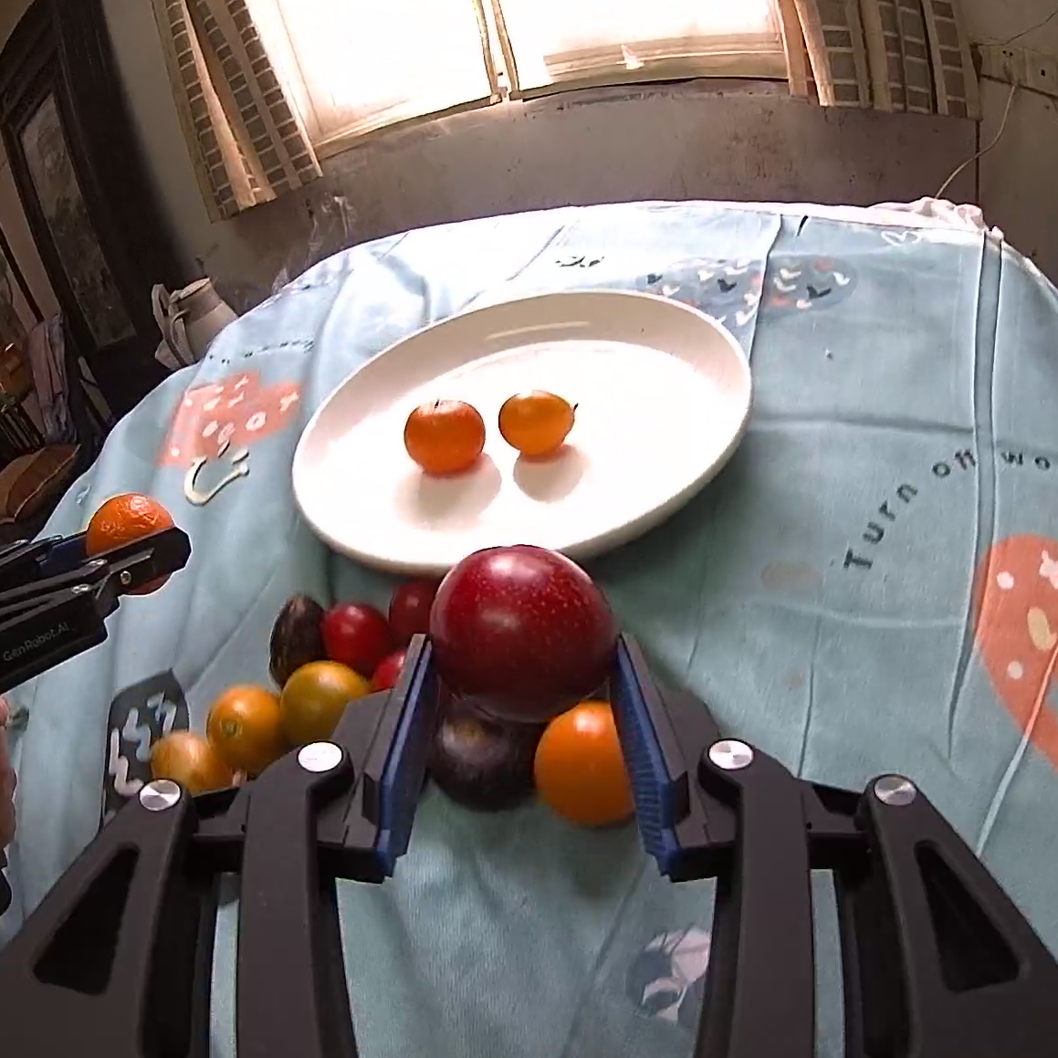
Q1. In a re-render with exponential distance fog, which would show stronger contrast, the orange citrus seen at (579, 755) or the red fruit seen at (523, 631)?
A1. The red fruit.

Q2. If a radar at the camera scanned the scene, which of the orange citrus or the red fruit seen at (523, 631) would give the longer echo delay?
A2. The orange citrus.

